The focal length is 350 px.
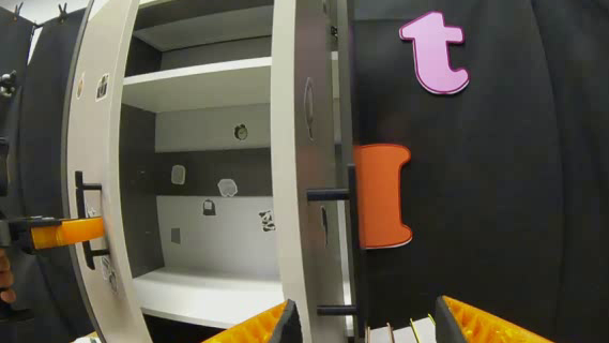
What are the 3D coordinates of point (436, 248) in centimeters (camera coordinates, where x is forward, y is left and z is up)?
(86.1, -34.8, -24.2)

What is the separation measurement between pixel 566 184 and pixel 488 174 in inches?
10.54

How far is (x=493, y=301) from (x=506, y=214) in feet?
0.95

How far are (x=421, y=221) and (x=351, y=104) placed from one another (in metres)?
0.55

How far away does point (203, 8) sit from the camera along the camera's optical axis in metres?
0.57

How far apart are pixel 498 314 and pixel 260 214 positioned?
28.88 inches

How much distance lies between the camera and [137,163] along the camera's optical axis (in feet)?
2.53

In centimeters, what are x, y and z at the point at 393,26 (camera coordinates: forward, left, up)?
(92.9, -25.8, 49.8)

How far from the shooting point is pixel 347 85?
1.500 ft

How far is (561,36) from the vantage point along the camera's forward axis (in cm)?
78.1

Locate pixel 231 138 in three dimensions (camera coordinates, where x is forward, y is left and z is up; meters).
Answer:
(0.836, 0.182, 0.088)

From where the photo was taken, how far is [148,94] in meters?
0.64

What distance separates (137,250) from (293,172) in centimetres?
69.5

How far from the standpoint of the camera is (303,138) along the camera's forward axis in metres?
0.23

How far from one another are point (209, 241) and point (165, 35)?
57.3 cm

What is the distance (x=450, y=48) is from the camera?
89.9 centimetres

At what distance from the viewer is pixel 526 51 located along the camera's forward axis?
843 mm

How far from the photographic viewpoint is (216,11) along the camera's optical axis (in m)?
0.60
